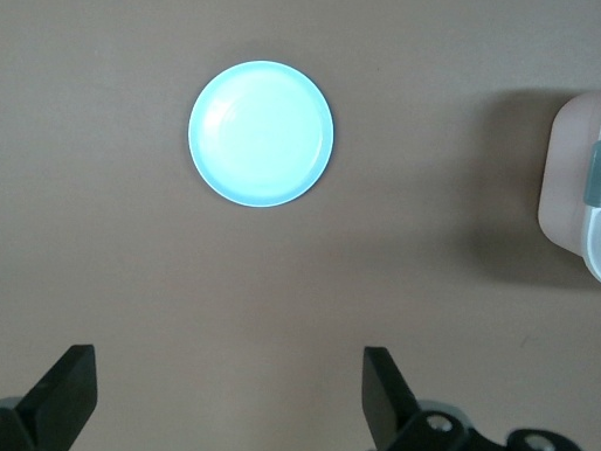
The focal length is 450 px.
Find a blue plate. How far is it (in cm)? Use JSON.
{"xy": [260, 123], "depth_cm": 58.8}
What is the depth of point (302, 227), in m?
0.612
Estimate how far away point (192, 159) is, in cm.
60.7
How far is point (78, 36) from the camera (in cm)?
59.2
